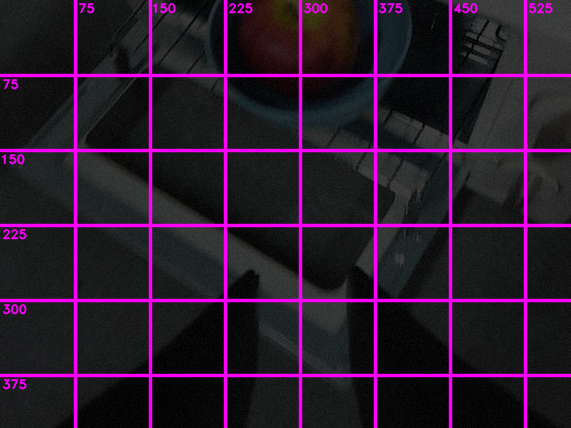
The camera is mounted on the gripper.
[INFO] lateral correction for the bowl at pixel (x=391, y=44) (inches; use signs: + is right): +2.0
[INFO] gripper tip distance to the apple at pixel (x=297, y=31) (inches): 8.1
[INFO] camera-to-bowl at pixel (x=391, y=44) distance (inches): 12.6
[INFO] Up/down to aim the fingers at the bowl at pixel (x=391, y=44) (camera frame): up
